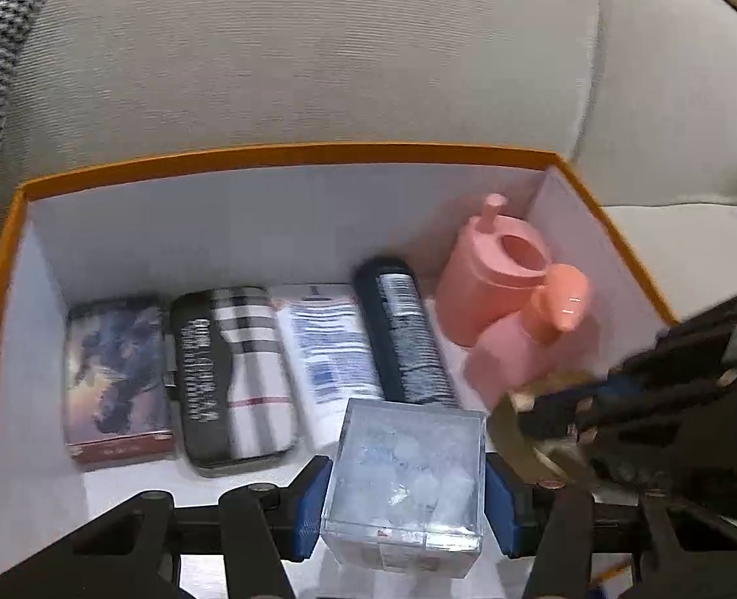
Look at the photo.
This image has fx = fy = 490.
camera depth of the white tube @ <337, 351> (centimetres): 26.3
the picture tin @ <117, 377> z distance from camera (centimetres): 22.6
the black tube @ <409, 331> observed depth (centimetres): 26.9
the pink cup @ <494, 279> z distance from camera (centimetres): 26.2
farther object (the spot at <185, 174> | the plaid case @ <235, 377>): plaid case @ <235, 377>
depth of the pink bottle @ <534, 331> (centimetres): 23.9
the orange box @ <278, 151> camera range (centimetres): 21.9
